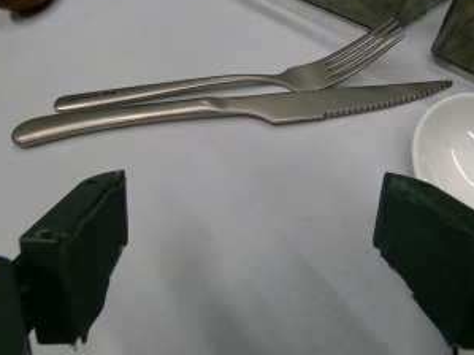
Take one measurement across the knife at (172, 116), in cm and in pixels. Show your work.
Actual size ≈ 21.8 cm
Endpoints: (14, 131), (431, 94)
Size in the image = √((431 − 14)² + (131 − 94)²) = 419 px
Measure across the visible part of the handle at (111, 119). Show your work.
Actual size ≈ 11.1 cm
Endpoints: (11, 135), (218, 103)
Size in the image = √((218 − 11)² + (135 − 103)²) = 209 px
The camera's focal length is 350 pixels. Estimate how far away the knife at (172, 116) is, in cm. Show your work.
Distance from the camera = focal length × actual size ÷ size in the image = 350 × 21.8 ÷ 419 = 18.2 cm
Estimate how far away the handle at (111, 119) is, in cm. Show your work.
Distance from the camera = focal length × actual size ÷ size in the image = 350 × 11.1 ÷ 209 = 18.6 cm
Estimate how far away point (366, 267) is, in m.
0.123
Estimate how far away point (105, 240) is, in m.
0.079
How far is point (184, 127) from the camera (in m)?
0.177
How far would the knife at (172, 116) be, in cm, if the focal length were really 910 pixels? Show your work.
Distance from the camera = focal length × actual size ÷ size in the image = 910 × 21.8 ÷ 419 = 47.3 cm
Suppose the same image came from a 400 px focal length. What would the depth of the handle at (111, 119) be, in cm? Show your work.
Distance from the camera = focal length × actual size ÷ size in the image = 400 × 11.1 ÷ 209 = 21.2 cm
